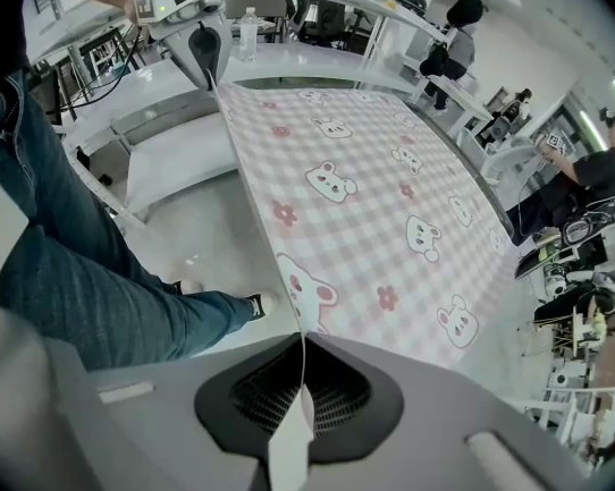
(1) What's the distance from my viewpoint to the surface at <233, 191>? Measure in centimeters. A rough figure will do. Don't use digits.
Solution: One hundred centimetres
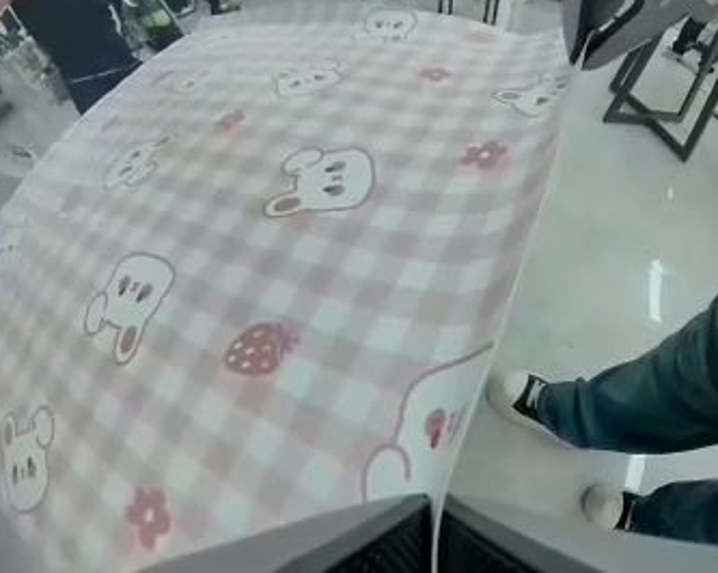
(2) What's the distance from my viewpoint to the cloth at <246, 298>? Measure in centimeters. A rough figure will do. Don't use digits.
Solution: Twenty-one centimetres
